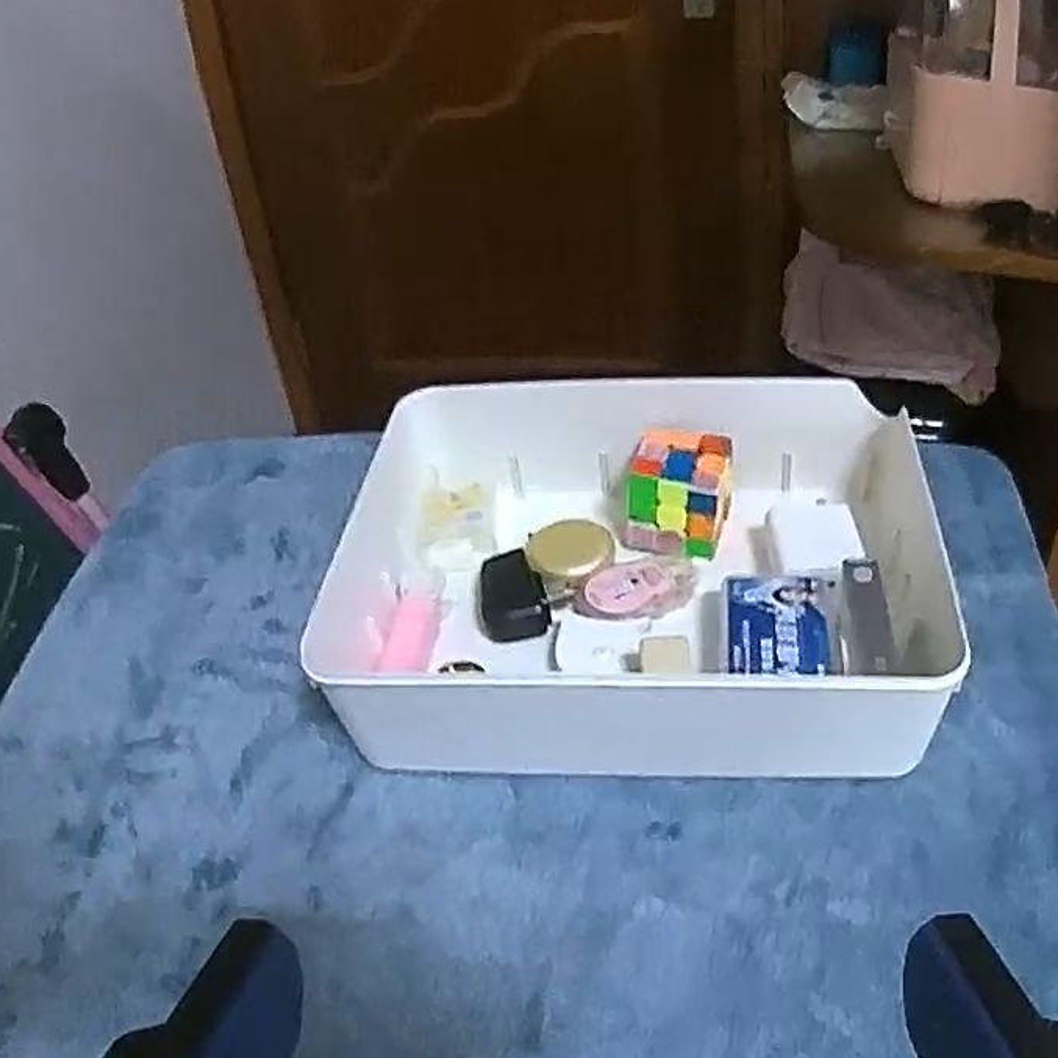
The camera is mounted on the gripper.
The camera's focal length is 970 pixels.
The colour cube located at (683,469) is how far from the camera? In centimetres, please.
Depth: 55.1 cm.
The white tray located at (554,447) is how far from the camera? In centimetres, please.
Depth: 60.5 cm.
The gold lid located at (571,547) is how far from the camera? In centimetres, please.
Depth: 57.7 cm.
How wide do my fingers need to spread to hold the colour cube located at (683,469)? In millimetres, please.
It's about 60 mm across.
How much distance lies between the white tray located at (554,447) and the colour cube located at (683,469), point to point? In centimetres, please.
Best guess: 9.8 cm.
